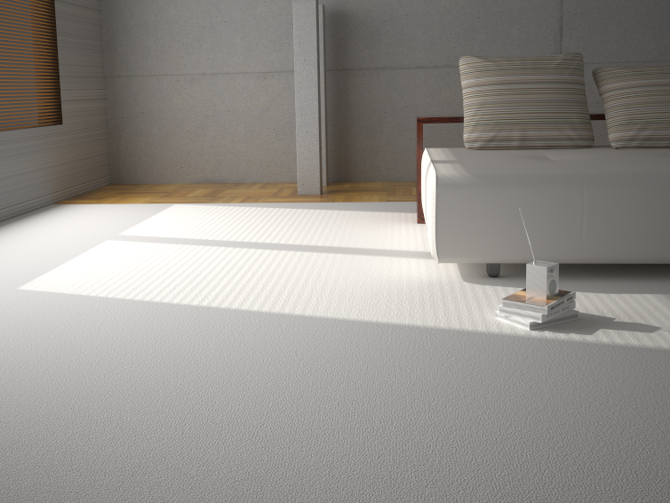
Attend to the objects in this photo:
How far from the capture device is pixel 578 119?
15.9 feet

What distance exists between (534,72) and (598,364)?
276 cm

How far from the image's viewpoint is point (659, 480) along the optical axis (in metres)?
1.92

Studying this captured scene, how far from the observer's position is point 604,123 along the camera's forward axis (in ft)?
24.4

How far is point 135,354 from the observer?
2.84m

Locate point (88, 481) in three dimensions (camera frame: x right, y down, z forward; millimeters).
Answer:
(-601, 558, 1936)

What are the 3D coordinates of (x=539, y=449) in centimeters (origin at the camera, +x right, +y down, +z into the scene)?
(52, 50, 208)

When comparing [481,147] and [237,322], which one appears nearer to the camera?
[237,322]

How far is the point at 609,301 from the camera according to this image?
11.2 ft

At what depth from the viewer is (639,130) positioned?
4707 millimetres

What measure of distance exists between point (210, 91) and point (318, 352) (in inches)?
210

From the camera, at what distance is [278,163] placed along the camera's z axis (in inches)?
305

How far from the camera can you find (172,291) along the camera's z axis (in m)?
3.68

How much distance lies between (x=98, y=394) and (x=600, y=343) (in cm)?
175

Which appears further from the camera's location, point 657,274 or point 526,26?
point 526,26

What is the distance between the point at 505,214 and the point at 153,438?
2116mm

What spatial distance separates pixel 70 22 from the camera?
686cm

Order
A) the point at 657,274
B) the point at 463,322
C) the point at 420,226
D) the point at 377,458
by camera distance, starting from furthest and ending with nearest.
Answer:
the point at 420,226 → the point at 657,274 → the point at 463,322 → the point at 377,458

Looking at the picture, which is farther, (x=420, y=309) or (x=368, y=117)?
(x=368, y=117)

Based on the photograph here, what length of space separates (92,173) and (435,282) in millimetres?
4701

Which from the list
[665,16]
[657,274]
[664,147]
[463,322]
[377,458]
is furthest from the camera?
[665,16]

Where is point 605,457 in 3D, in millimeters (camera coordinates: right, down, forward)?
(676, 512, 2040)

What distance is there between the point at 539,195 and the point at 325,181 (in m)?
3.90
